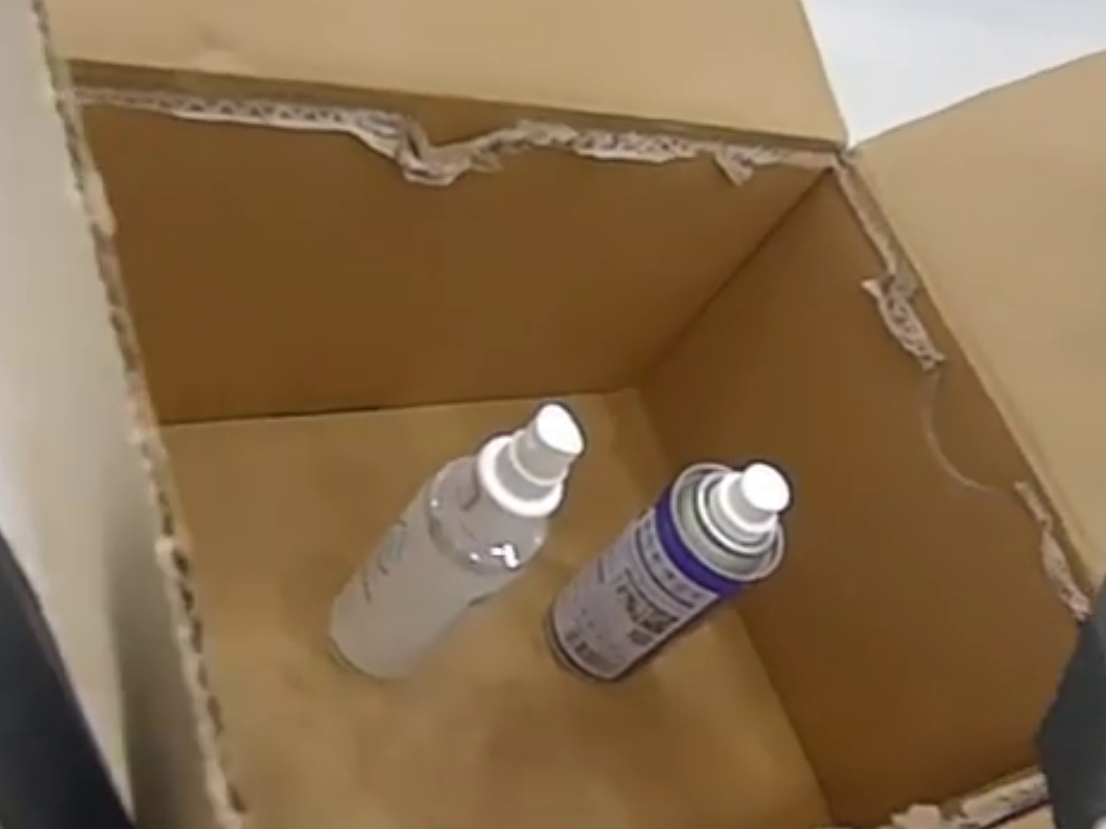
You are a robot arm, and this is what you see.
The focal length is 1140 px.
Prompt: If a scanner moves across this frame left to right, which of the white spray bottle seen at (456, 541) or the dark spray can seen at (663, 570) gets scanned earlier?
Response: the white spray bottle

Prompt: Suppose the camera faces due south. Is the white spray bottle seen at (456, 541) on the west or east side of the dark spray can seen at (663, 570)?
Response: east

